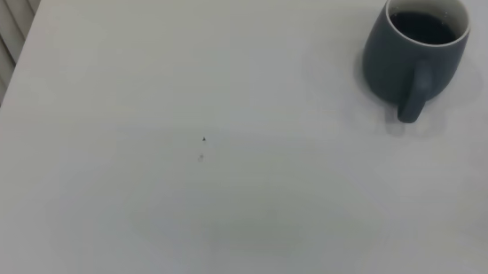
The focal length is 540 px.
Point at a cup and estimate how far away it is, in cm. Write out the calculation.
Position in the image: (412, 50)
Edge pixels: (372, 28), (455, 73)
Size in the image = √((455 − 372)² + (73 − 28)²) = 94 px
Physical size ≈ 9.0 cm
Distance from the camera = focal length × physical size ÷ size in the image = 540 × 9.0 ÷ 94 = 51.7 cm
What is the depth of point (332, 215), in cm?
50.6
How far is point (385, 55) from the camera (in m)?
0.526
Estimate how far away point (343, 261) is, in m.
0.486
